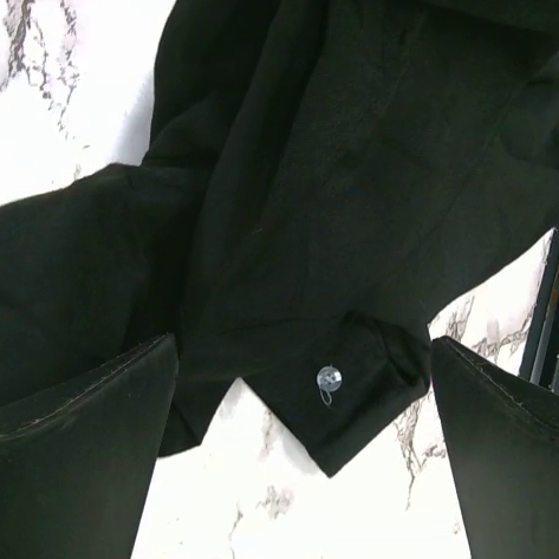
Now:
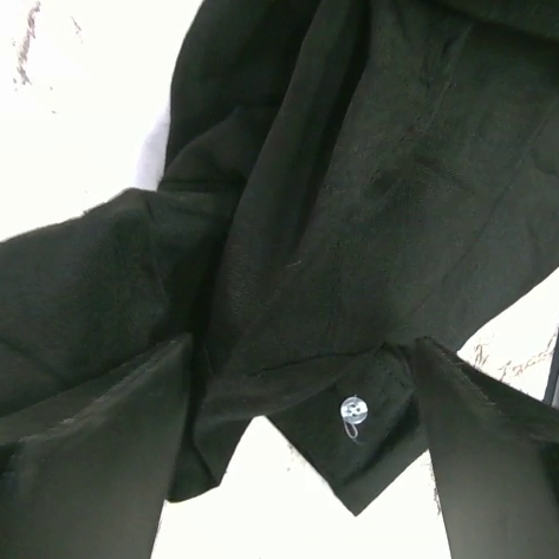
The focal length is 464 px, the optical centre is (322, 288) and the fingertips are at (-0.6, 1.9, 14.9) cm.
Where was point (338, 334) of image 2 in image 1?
[306, 301]
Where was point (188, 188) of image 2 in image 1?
[168, 163]
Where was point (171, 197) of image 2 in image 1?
[151, 171]
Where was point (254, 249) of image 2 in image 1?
[223, 219]
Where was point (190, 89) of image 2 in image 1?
[172, 71]
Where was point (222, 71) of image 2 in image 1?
[200, 54]
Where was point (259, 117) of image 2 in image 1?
[234, 99]
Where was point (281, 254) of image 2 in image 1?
[249, 224]
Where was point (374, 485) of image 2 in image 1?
[347, 448]
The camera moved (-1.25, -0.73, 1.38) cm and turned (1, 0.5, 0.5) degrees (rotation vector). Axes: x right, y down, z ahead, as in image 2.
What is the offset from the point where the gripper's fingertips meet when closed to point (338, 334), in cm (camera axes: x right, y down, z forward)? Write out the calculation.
In image 1: (306, 301)
Lens distortion: small
Without the rotation = (306, 301) rotated by (-1, -0.5, -0.5) degrees = (302, 309)
Shift in x = 302 - 338 = -36 px
Pixels from centre = 302 - 322 = -20 px
Depth = (focal length * move right - pixels from centre * move ahead) / shift = (464 * (-1.25) - (-20) * 1.38) / (-36) = (-580 - (-27.6)) / (-36) = -552.4 / (-36) = 15.3 cm
Right of the camera = (x - centre x) * depth / focal length = (338 - 322) * 15.3 / 464 = 0.5 cm
Down from the camera = (y - centre y) * depth / focal length = (334 - 288) * 15.3 / 464 = 1.5 cm
From the fingertips = (right, down, depth) - fingertips = (0.5, 1.5, 15.3) - (-0.6, 1.9, 14.9) = (1.1, -0.4, 0.4) cm
Would the fingertips close on that exact spot? maybe
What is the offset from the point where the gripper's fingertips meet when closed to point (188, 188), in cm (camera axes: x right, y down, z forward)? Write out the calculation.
In image 1: (168, 163)
Lens distortion: small
Without the rotation = (168, 163) rotated by (-1, -0.5, -0.5) degrees = (163, 173)
Shift in x = 163 - 188 = -25 px
Pixels from centre = 163 - 322 = -159 px
Depth = (focal length * move right - pixels from centre * move ahead) / shift = (464 * (-1.25) - (-159) * 1.38) / (-25) = (-580 - (-219.42)) / (-25) = -360.58 / (-25) = 14.4 cm
Right of the camera = (x - centre x) * depth / focal length = (188 - 322) * 14.4 / 464 = -4.2 cm
Down from the camera = (y - centre y) * depth / focal length = (188 - 288) * 14.4 / 464 = -3.1 cm
From the fingertips = (right, down, depth) - fingertips = (-4.2, -3.1, 14.4) - (-0.6, 1.9, 14.9) = (-3.6, -5.0, -0.5) cm
Would the fingertips close on that exact spot? no
